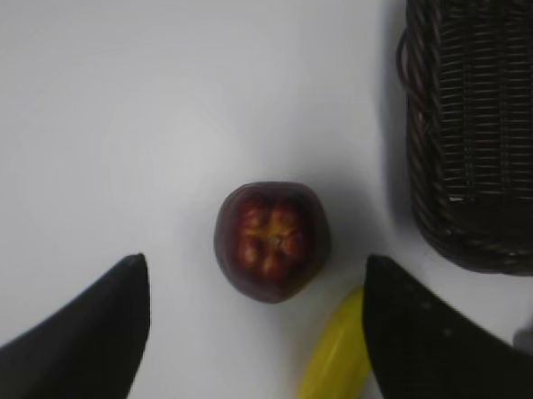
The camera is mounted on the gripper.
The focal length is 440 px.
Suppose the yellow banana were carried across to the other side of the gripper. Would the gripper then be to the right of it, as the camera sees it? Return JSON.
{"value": "yes"}
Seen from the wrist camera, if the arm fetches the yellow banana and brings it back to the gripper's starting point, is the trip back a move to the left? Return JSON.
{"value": "yes"}
